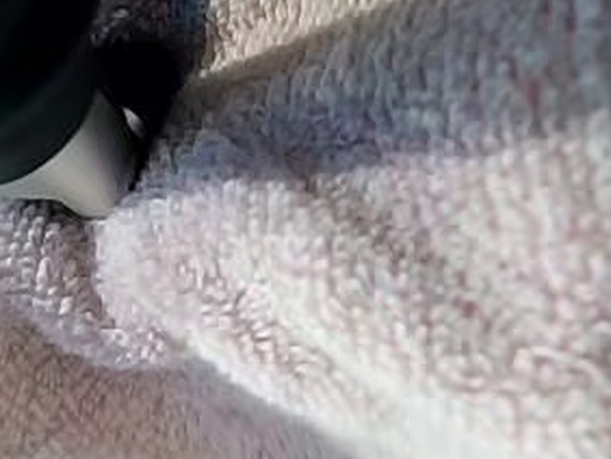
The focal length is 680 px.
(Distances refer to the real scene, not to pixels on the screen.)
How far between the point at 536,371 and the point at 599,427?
0.041 feet

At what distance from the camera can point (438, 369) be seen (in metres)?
0.11

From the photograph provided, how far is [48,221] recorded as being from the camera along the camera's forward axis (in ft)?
0.29

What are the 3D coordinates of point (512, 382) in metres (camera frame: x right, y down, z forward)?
(0.030, 0.023, 0.113)

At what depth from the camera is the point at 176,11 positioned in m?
0.09

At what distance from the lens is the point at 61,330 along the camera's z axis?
0.10 meters

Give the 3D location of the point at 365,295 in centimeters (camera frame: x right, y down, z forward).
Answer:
(0.8, 0.9, 10.3)

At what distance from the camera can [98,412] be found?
0.10 meters

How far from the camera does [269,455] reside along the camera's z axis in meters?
0.11

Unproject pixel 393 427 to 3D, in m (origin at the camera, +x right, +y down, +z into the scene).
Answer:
(0.013, 0.030, 0.112)

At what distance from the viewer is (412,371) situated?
10.8 centimetres

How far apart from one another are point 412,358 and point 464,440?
0.02 m

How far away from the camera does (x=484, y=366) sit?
0.11 m

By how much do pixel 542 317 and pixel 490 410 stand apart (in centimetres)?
1.6

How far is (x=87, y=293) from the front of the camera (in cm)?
9.5
